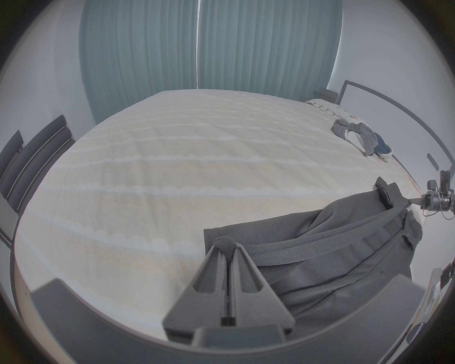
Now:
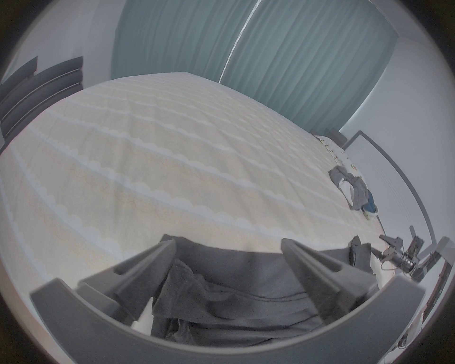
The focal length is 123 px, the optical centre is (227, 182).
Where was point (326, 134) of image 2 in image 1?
[316, 96]
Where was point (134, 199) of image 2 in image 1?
[166, 201]
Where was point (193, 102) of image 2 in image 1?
[183, 111]
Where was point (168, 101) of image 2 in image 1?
[161, 119]
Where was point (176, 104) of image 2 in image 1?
[169, 118]
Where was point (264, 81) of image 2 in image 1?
[238, 70]
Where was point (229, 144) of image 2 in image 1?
[229, 134]
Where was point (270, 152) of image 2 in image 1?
[268, 129]
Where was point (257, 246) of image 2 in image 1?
[288, 206]
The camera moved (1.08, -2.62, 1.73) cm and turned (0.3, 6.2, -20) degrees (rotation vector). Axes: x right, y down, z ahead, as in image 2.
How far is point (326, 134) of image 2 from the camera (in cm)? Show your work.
Match in image 1: (316, 96)
Lens distortion: too large to triangulate
Depth ≈ 142.7 cm
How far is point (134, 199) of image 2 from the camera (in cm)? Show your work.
Match in image 1: (166, 201)
Lens distortion: too large to triangulate
Depth ≈ 12.3 cm
